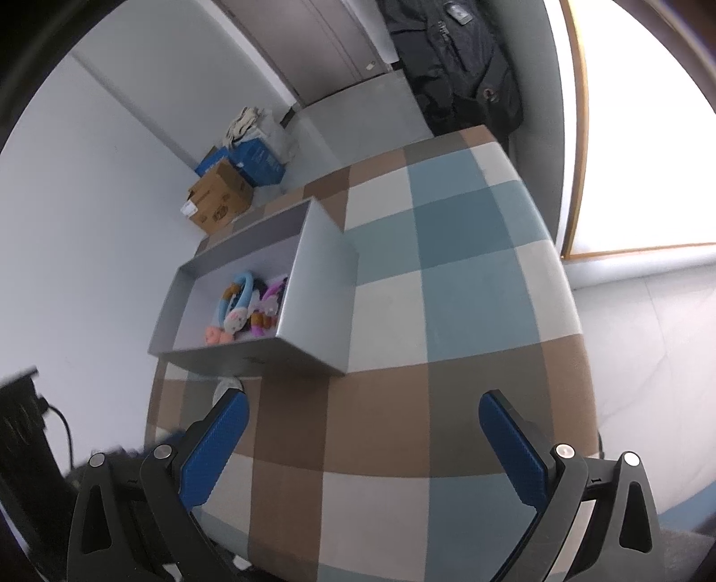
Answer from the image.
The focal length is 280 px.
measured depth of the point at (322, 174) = 45 in.
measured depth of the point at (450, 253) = 7 in.
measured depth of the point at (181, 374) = 10 in.
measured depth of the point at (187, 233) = 41 in.
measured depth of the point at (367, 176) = 10 in.
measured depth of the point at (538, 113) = 10 in.
